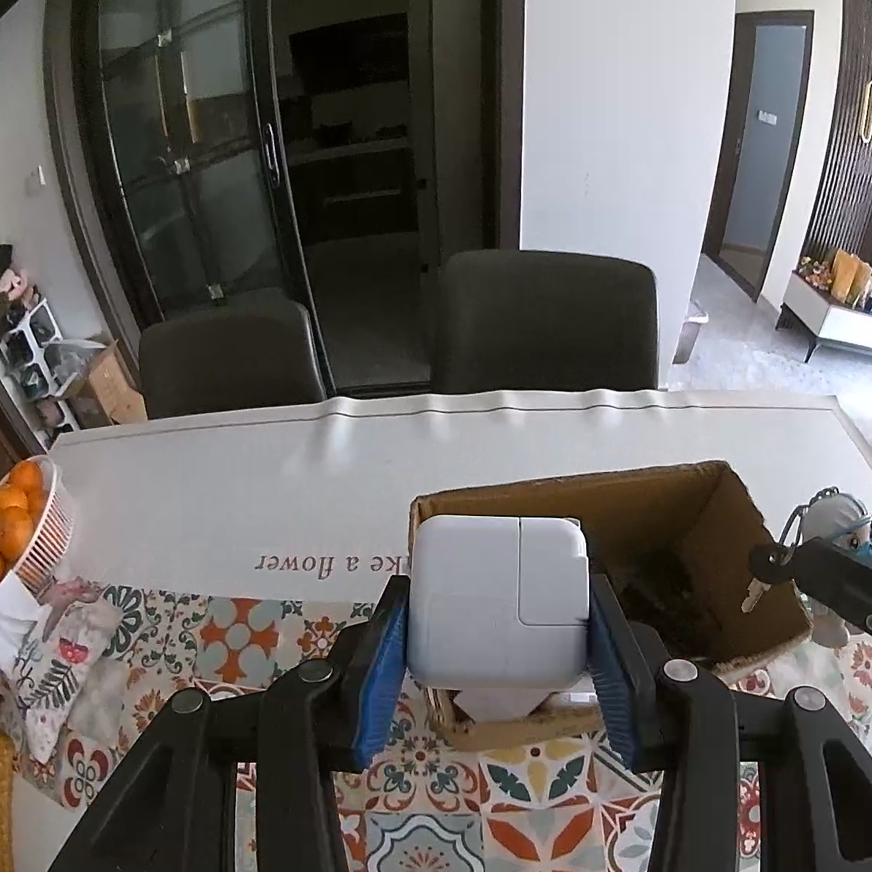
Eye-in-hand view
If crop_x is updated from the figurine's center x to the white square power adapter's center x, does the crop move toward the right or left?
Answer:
Left.
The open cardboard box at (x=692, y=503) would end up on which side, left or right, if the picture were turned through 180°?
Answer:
Left.
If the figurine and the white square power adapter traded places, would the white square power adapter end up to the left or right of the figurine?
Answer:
Right.
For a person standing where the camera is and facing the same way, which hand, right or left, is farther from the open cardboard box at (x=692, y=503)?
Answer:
Left.
